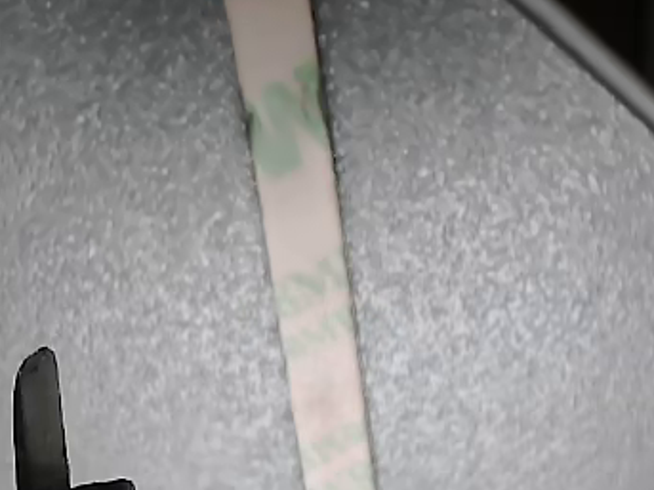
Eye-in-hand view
1. How far off is the point at <109, 298> from whoever took this picture? [centimetres] Return JSON.
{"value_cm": 18.4}
2. What distance is the point at <628, 391> from the camera at? [centimetres] Return JSON.
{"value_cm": 19.4}
3. Say the depth of the point at <23, 210>. [centimetres] Return JSON.
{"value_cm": 17.8}
4. Can you tell how far the point at <471, 14> is from the camera? [centimetres] Return JSON.
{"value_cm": 17.0}
